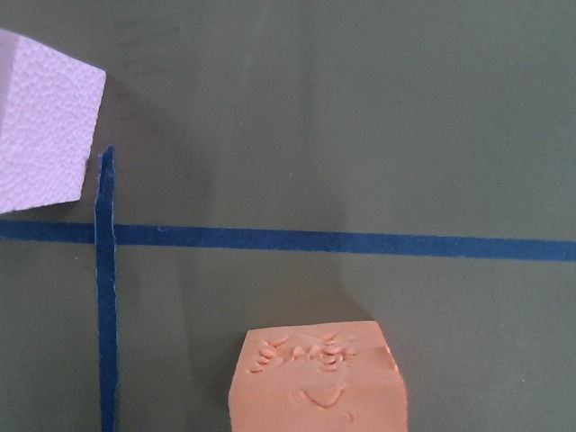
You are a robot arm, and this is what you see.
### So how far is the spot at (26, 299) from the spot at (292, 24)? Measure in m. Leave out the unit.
0.179

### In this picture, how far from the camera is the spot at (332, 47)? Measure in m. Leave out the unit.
0.184

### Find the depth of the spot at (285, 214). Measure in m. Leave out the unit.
0.194

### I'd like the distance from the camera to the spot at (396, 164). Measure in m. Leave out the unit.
0.190

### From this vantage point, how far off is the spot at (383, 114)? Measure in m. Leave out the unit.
0.187

